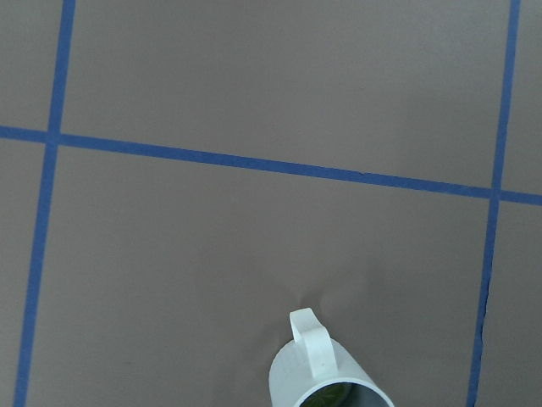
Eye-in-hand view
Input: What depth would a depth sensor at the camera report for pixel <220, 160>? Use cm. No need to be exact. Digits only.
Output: 34
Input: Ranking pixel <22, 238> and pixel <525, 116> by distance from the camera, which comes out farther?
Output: pixel <525, 116>
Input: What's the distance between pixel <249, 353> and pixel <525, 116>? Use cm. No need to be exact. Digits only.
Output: 34
